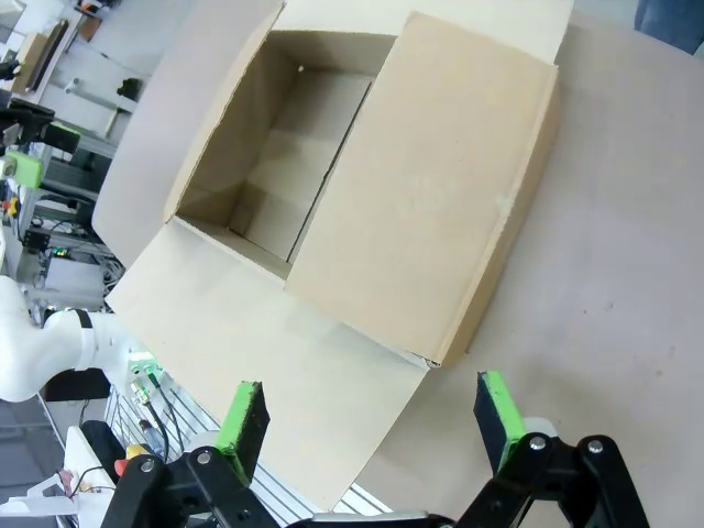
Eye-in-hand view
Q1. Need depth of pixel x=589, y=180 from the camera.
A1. 0.322 meters

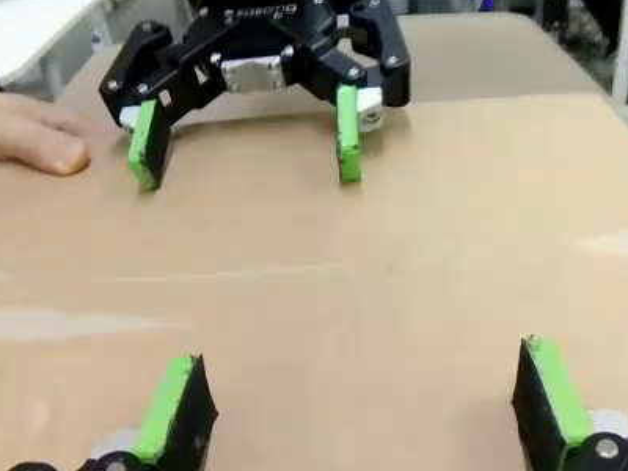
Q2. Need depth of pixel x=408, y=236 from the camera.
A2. 0.208 meters

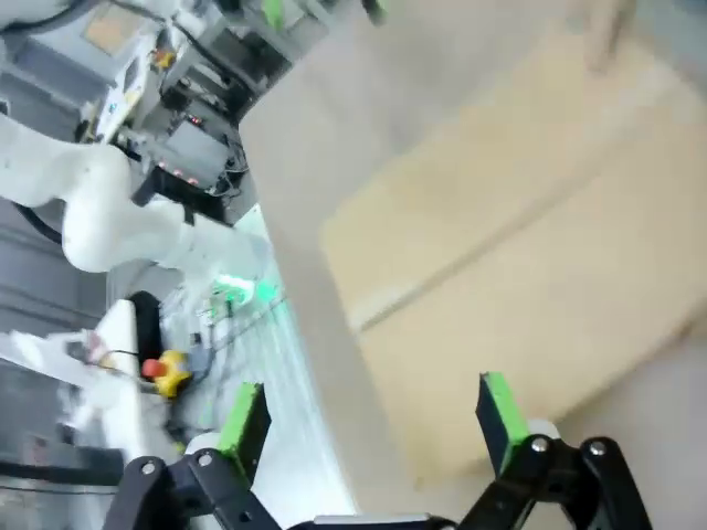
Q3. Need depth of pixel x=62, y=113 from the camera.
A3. 3.392 meters

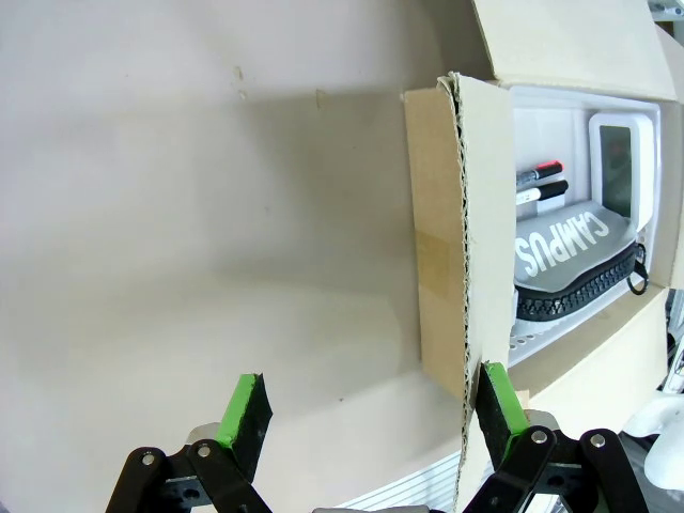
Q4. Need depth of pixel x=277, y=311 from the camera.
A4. 0.283 meters

